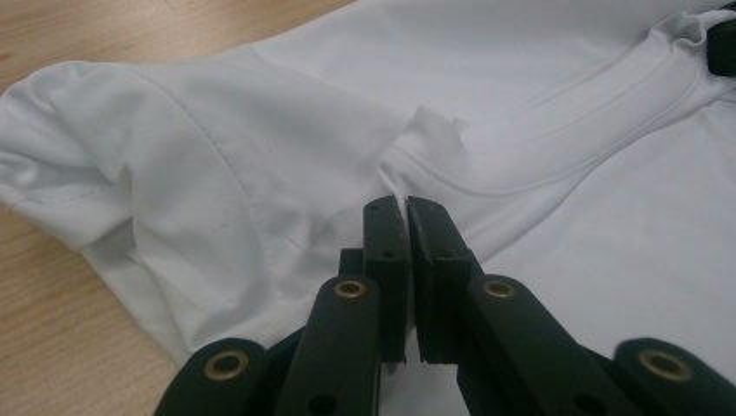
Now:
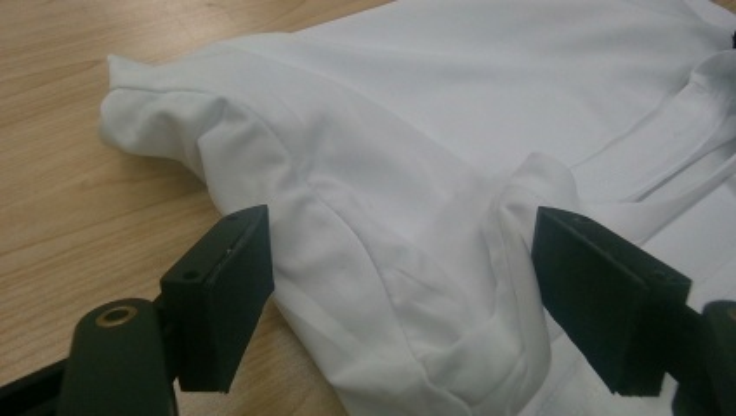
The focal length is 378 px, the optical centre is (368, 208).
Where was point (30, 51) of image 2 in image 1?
out of view
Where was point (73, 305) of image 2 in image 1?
out of view
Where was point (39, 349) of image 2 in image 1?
out of view
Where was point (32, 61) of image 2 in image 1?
out of view
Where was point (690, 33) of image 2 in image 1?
out of view
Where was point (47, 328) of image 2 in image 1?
out of view
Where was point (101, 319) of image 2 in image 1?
on the gripper
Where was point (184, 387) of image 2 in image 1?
on the gripper
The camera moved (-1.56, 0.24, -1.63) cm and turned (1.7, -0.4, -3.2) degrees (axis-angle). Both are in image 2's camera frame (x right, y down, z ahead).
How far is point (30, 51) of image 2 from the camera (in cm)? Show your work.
In image 1: out of view, so can't triangulate
Estimated depth ≈ 15.2 cm
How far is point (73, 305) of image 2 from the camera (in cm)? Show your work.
In image 1: out of view, so can't triangulate
Estimated depth ≈ 10.8 cm
